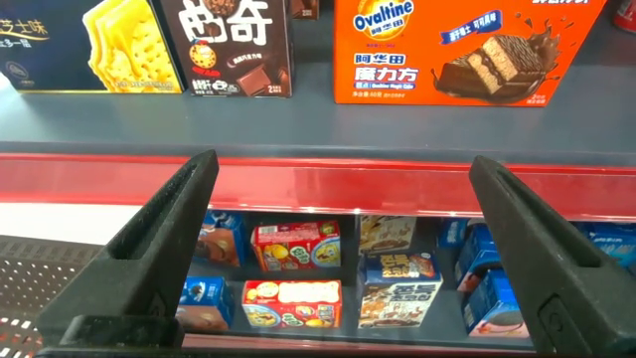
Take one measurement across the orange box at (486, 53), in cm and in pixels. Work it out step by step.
True span ≈ 15.8 cm
Edges: (335, 53), (575, 53)
Apparent span = 575 − 335 = 240 px
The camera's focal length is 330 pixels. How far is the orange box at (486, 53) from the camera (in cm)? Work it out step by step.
Depth = focal length × true span / apparent span = 330 × 15.8 / 240 = 21.7 cm
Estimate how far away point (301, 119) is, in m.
0.25
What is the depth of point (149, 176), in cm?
23.7
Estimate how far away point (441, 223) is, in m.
0.60
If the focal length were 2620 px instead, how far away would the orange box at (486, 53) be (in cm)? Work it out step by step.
Depth = focal length × true span / apparent span = 2620 × 15.8 / 240 = 172.5 cm
